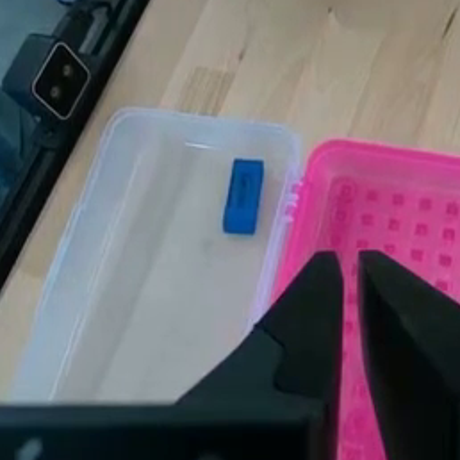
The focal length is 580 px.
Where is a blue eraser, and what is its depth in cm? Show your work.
Pixel: (243, 197)
Opposite edges: (238, 234), (248, 158)
Size in pixels = sqrt((248 - 238)^2 + (234 - 158)^2) = 77 px
Actual size: about 5.1 cm
Distance = focal length * actual size / size in pixels = 580 * 5.1 / 77 = 38.4 cm
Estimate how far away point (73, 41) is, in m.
0.41
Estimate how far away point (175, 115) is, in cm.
41.5
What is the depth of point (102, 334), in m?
0.36
